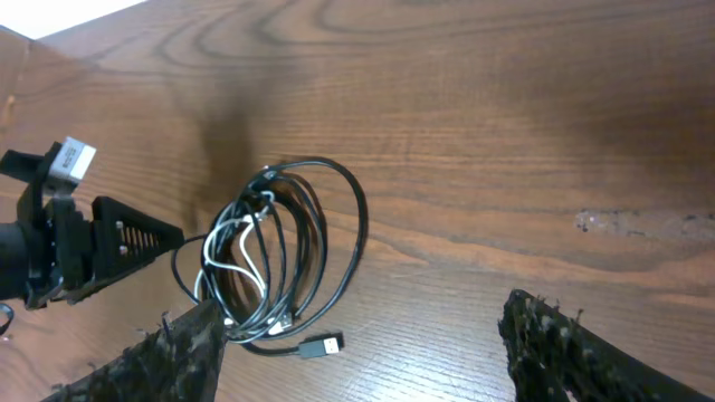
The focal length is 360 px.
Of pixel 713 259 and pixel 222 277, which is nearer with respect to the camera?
pixel 713 259

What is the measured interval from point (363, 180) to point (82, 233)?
22.4cm

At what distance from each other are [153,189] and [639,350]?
519 mm

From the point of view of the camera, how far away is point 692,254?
211 millimetres

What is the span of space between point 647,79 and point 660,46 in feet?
0.08

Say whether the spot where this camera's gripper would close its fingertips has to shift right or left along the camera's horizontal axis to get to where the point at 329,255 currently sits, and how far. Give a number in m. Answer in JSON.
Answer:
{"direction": "left", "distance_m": 0.023}

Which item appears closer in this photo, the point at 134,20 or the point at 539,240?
the point at 539,240

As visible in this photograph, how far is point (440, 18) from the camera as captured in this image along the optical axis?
32.1 centimetres

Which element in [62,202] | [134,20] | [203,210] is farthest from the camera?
[134,20]

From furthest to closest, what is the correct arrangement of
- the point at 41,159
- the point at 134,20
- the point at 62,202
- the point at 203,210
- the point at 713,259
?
the point at 134,20
the point at 203,210
the point at 41,159
the point at 62,202
the point at 713,259

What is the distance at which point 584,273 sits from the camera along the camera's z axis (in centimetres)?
23.4

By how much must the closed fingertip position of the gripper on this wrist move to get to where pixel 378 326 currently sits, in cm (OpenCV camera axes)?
(2.0, 6.9, 20.0)

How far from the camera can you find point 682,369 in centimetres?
20.4

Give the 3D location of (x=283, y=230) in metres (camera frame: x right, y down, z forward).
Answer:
(-0.070, 0.031, 0.360)

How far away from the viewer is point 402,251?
29.7 centimetres

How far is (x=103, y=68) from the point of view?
0.61m

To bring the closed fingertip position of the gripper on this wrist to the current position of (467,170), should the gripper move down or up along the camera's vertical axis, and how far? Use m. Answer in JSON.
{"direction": "up", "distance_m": 0.058}

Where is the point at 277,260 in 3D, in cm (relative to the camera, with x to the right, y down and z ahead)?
(-7.5, 6.0, 35.6)

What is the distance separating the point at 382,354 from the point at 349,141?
18.9cm

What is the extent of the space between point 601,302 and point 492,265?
0.226ft

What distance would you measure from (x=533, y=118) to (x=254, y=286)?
0.962 feet

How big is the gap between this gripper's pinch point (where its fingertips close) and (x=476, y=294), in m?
0.19

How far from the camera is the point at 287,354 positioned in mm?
330

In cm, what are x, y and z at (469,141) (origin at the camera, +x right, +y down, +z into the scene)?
(9.2, -4.6, 28.8)

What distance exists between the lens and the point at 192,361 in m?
0.08

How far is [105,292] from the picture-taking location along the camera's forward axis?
0.48 metres

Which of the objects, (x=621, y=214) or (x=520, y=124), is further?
(x=520, y=124)
